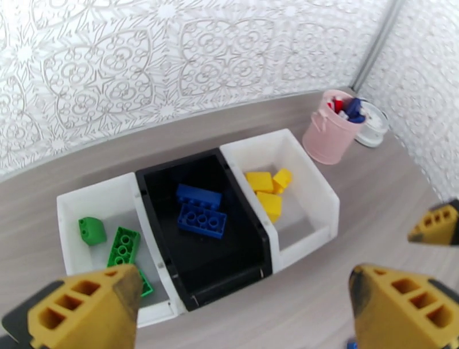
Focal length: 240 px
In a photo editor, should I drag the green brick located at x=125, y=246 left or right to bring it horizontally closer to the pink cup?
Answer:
right
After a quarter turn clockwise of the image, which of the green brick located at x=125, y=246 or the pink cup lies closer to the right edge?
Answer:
the pink cup
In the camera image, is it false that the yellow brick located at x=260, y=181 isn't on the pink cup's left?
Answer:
yes
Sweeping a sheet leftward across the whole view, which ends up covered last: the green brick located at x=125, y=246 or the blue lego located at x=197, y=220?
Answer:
the green brick
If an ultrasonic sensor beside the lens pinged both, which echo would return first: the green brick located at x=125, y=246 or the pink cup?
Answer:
the green brick
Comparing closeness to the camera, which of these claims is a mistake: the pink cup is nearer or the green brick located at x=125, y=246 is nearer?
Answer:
the pink cup is nearer
